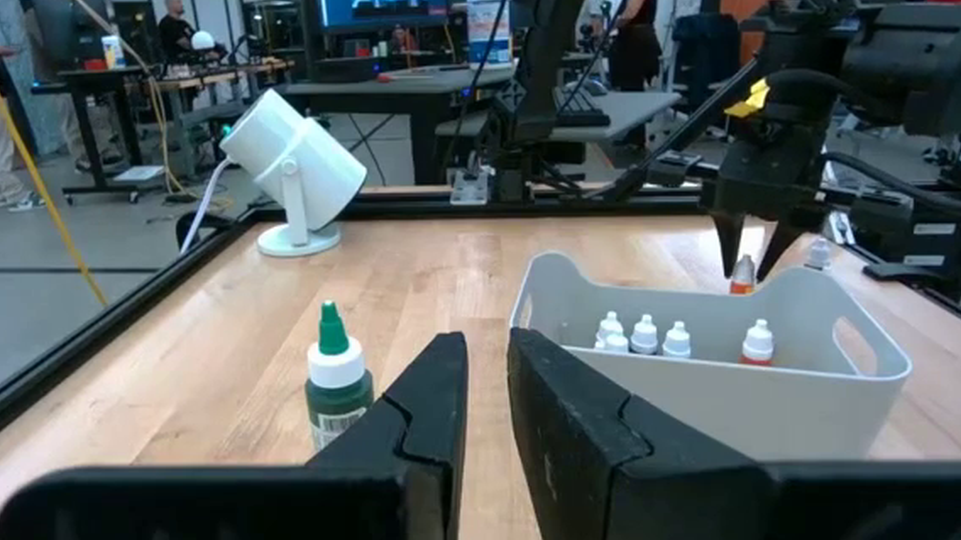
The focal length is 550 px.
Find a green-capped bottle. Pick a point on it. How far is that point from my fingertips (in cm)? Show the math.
Where the fingertips would meet: pixel (481, 343), depth ≈ 11.0 cm
Green-capped bottle: pixel (342, 380), depth ≈ 26.7 cm
Forward = object depth - fingertip depth = 26.7 - 11.0 = 15.7 cm
Right of the fingertips ≈ -5.3 cm
Down from the fingertips ≈ 4.5 cm
Total distance = sqrt(forward^2 + right^2 + down^2) = sqrt(15.7^2 + (-5.3)^2 + 4.5^2) = 17.2 cm
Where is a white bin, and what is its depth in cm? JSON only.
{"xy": [801, 410], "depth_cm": 26.9}
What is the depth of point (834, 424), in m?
0.27
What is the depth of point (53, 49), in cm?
304.5
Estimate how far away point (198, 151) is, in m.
3.76
